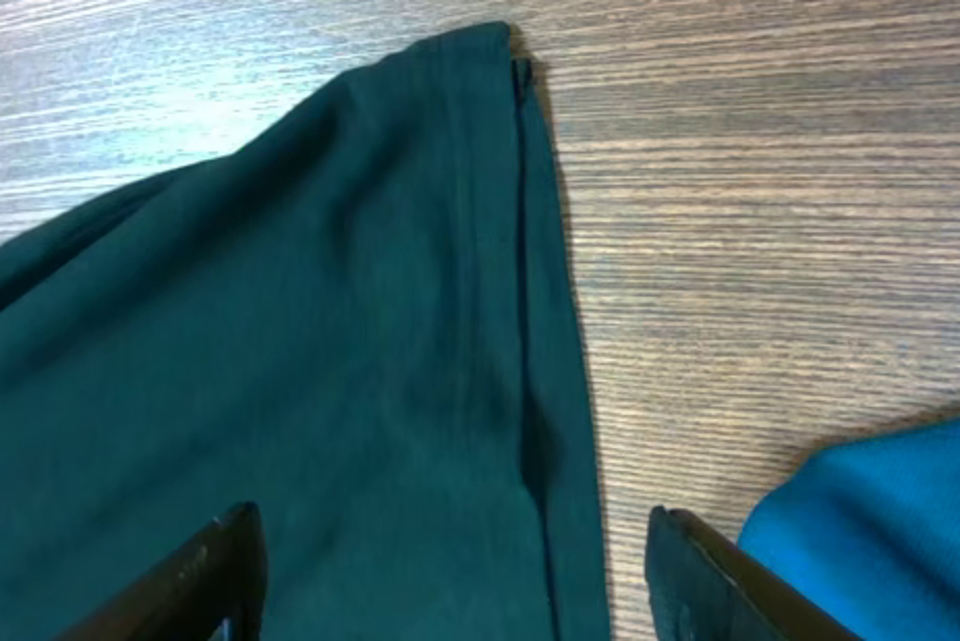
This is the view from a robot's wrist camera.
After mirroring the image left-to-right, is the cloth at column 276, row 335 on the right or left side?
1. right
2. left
1
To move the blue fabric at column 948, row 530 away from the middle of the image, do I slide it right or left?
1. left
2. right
2
